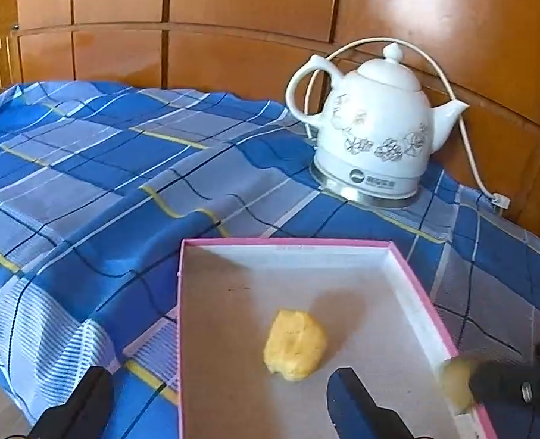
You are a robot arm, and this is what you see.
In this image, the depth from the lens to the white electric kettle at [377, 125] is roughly 40 cm.
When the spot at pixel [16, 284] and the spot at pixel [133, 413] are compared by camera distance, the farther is the spot at pixel [16, 284].
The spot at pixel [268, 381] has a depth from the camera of 22 cm.
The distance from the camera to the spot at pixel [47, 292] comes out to 24 cm.
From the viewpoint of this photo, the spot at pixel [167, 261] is 27 cm away.
